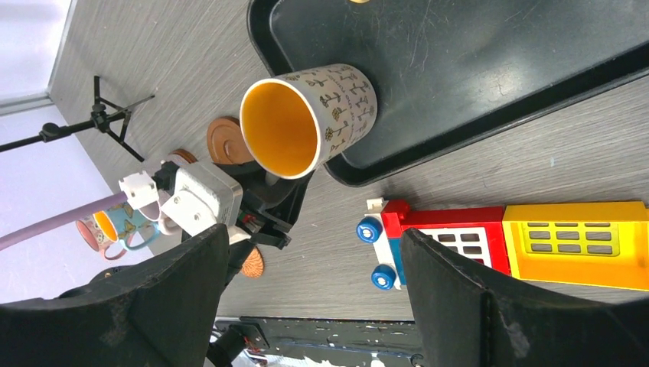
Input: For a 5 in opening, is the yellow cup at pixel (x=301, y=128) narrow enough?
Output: Yes
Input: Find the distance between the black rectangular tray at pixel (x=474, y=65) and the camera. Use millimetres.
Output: 287 mm.
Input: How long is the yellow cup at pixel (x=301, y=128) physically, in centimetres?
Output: Best guess, 13.9 cm.
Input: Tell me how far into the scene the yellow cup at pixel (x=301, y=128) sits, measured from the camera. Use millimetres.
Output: 346 mm.
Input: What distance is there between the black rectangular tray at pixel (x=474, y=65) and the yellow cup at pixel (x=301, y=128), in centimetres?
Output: My estimate is 17.1 cm.
